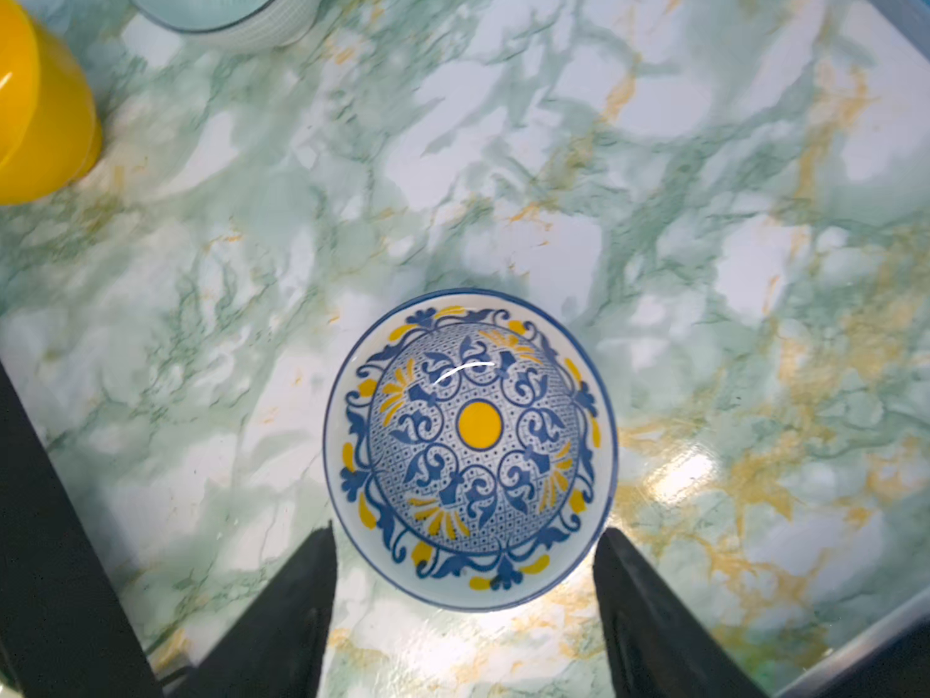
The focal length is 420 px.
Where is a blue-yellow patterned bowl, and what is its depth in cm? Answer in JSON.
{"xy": [472, 447], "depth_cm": 21.5}
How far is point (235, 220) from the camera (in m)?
0.257
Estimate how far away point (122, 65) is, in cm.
28.0
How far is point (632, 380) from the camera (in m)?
0.216
